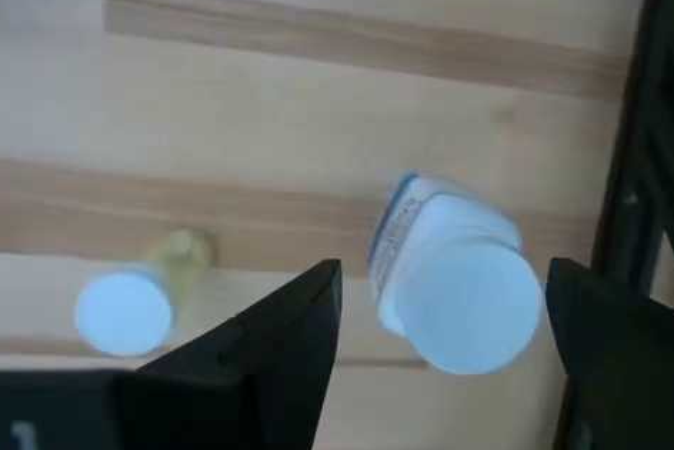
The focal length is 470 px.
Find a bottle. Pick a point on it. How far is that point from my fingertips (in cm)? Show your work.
Where the fingertips would meet: at (447, 279), depth ≈ 10.9 cm
Bottle: at (130, 302), depth ≈ 14.9 cm
Forward = object depth - fingertip depth = 14.9 - 10.9 = 4.0 cm
Right of the fingertips ≈ -9.9 cm
Down from the fingertips ≈ 1.4 cm
Total distance = √(forward² + right² + down²) = √(4.0² + (-9.9)² + 1.4²) = 10.8 cm
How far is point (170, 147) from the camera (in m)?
0.20
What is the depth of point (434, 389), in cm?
23.9
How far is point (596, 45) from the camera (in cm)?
21.0
